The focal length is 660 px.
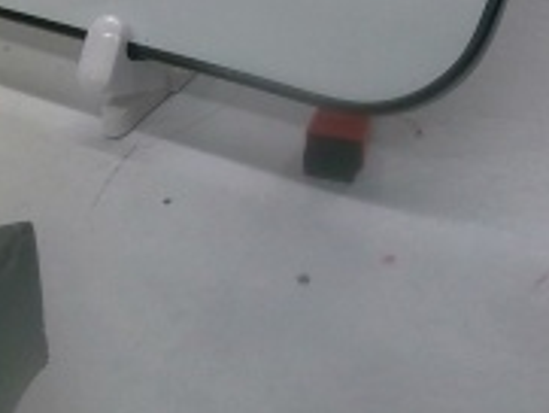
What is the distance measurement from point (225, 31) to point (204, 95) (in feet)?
0.152

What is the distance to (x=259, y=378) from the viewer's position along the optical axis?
0.147 m

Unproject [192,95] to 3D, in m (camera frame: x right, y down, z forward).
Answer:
(-0.027, -0.036, 0.217)

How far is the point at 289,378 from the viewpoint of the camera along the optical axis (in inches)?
5.78

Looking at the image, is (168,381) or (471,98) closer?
(168,381)

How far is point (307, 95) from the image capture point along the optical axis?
16.5 centimetres

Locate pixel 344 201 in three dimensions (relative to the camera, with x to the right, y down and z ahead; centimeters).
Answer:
(1.9, -0.1, 18.1)

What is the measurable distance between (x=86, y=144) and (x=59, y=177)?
0.050ft

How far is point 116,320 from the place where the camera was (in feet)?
0.523

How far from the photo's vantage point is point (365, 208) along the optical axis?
0.590 ft

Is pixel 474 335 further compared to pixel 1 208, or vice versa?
pixel 1 208

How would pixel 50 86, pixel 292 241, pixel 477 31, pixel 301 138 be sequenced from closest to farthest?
pixel 477 31 < pixel 292 241 < pixel 301 138 < pixel 50 86

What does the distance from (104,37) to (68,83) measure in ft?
0.157

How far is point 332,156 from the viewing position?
7.22 inches

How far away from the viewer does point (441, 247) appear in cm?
16.9

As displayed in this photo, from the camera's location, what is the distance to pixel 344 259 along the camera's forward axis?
16.8 cm

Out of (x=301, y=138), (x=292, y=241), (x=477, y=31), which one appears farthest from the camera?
(x=301, y=138)

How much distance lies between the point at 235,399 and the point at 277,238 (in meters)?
0.046

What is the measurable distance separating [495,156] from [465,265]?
4.2cm

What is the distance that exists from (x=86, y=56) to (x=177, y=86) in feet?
0.125

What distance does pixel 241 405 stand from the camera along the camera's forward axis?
0.143m

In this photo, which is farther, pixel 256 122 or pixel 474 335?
pixel 256 122

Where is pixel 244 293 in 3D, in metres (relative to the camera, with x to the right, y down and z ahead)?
(-0.007, 0.021, 0.163)
